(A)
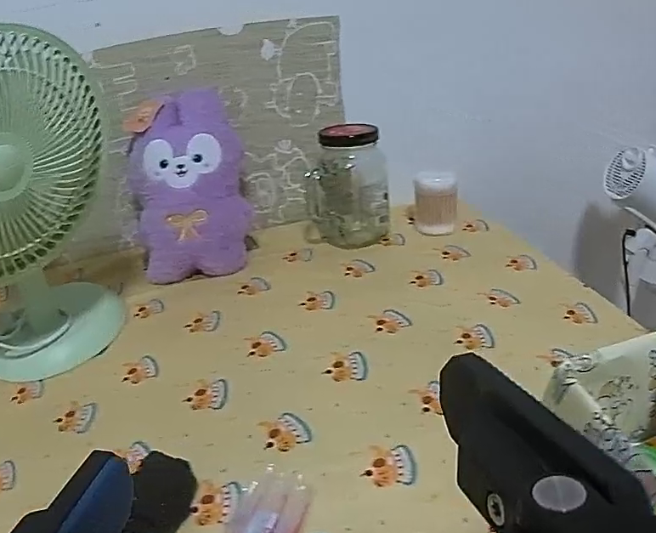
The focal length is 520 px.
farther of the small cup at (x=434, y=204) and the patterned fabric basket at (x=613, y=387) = small cup
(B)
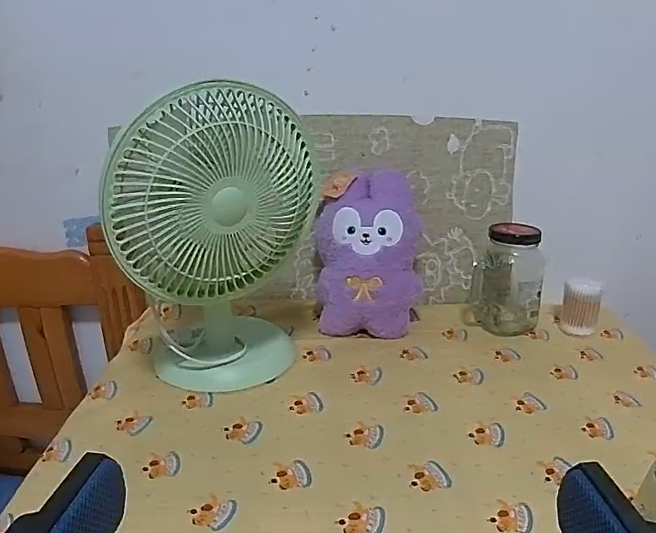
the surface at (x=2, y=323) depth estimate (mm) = 780
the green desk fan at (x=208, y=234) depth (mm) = 456
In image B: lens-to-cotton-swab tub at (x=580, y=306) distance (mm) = 653
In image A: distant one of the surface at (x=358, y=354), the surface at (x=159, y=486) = surface at (x=358, y=354)
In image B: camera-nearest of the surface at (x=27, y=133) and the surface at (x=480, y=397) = surface at (x=480, y=397)
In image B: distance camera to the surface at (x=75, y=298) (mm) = 748
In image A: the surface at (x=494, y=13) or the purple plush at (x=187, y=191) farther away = surface at (x=494, y=13)
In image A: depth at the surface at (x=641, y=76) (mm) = 784
